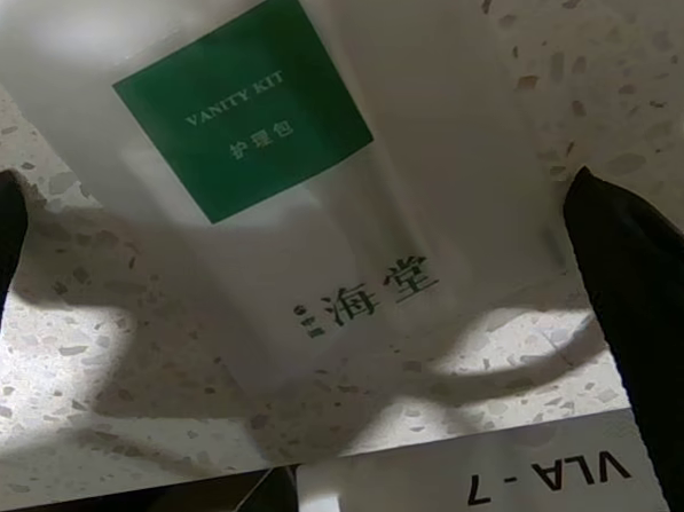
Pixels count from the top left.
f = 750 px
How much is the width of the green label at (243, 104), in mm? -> 31 millimeters
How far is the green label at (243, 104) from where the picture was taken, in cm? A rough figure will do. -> 11 centimeters
